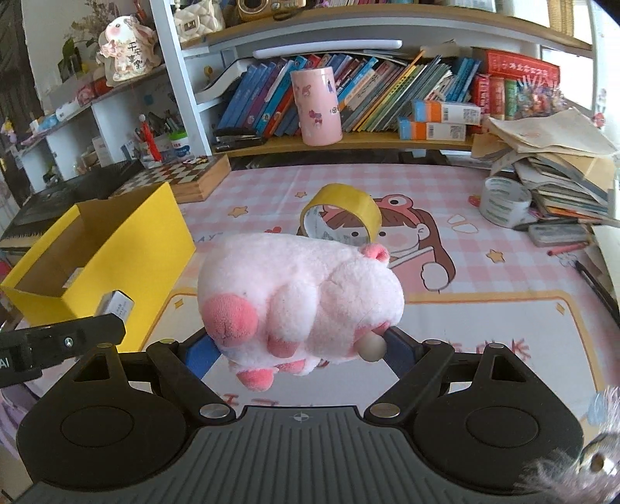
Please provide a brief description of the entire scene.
A desk with a pink checked covering and a cartoon design stands before a shelf filled with books. A pink plush toy is between the jaws of a black gripper, with an open yellow box to the left and a roll of yellow tape behind it. Stacks of papers and a roll of clear tape lie to the right.
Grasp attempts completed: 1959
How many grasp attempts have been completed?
A total of 1959 grasp attempts have been completed.
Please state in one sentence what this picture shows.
The picture shows a black gripper at a cluttered desk, with a pink plush toy between its jaws and a shelf of books in the background.
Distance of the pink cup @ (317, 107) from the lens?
around 20.0 in
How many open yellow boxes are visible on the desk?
One yellow box.
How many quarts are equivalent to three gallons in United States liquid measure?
Three gallons are equivalent to 12 quarts.
